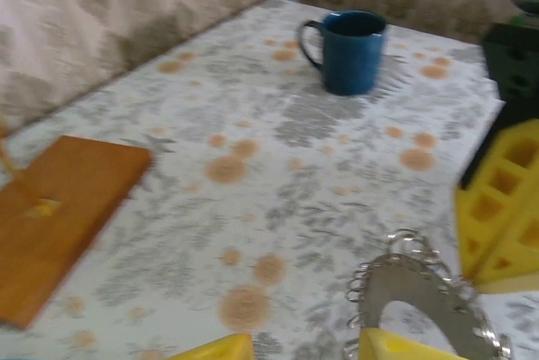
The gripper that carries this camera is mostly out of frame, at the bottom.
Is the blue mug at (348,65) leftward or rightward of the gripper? right
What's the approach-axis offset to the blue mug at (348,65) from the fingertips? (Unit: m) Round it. 0.44 m
